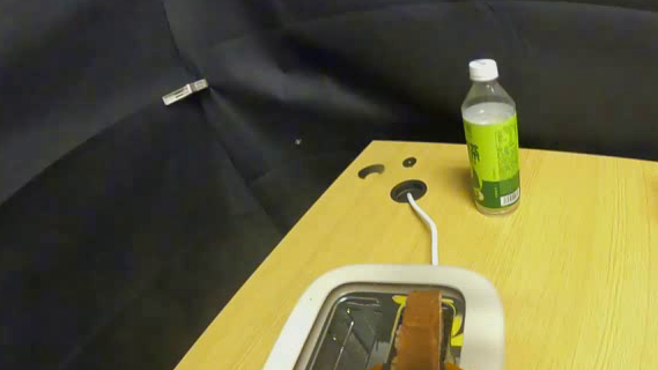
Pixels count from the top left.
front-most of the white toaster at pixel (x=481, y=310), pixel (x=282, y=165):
The white toaster at pixel (x=481, y=310)
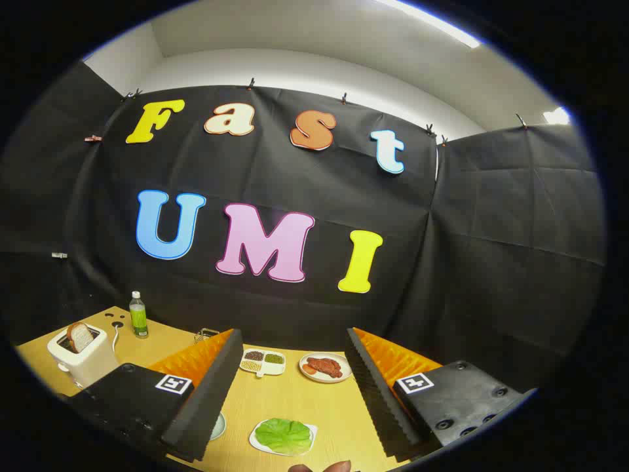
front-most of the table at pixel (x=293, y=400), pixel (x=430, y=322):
The table at pixel (x=293, y=400)
